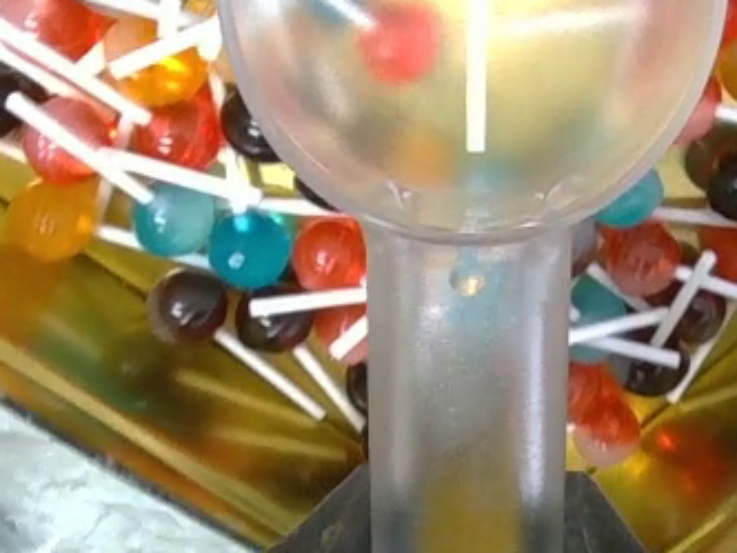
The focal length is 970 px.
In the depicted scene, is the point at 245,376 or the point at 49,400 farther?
the point at 245,376

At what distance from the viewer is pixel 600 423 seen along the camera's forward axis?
18.9 centimetres

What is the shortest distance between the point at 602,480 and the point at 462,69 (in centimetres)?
11.8

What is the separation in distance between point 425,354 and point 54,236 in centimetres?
8.6

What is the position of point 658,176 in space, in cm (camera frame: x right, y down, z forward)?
(5.4, -1.9, 17.8)

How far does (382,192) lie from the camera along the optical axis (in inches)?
4.46

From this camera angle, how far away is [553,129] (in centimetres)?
10.8

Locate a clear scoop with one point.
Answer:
[473,43]

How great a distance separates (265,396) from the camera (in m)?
0.19

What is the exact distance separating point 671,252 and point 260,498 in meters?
0.09

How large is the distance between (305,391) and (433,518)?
8.0 cm

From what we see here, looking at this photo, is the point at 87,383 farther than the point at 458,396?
Yes

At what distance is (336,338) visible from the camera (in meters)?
0.19

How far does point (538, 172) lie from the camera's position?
0.362ft

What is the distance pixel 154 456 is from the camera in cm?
16.0

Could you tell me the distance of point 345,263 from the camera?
0.18 m

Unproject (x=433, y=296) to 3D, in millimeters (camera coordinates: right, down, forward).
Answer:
(8, 3, 118)

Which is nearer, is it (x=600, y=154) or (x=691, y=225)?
(x=600, y=154)
